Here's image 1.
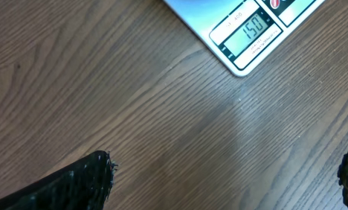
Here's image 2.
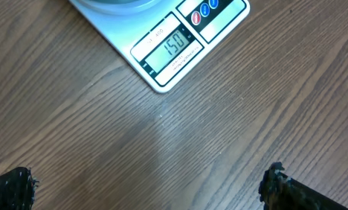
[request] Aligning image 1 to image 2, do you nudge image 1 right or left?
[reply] left
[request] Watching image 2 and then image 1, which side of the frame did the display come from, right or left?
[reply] left
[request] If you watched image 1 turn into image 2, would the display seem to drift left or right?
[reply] left
